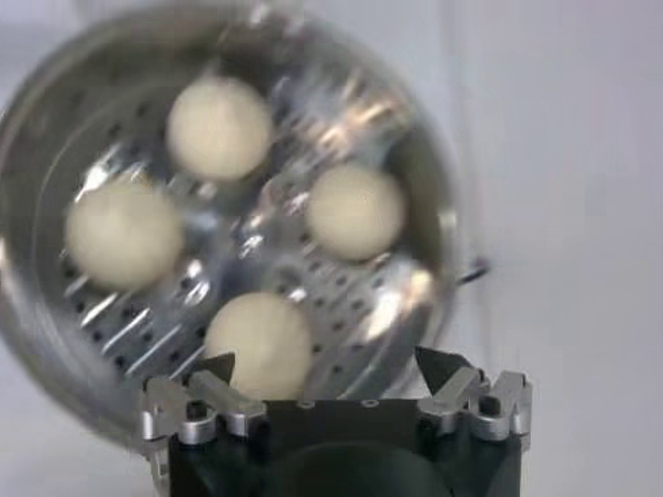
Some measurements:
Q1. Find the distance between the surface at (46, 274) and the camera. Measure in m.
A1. Seen from the camera, the surface at (46, 274) lies at a depth of 0.291 m.

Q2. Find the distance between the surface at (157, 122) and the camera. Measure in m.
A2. Seen from the camera, the surface at (157, 122) lies at a depth of 0.343 m.

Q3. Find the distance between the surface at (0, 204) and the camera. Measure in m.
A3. Seen from the camera, the surface at (0, 204) lies at a depth of 0.243 m.

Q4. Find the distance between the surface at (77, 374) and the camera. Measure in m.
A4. Seen from the camera, the surface at (77, 374) lies at a depth of 0.269 m.

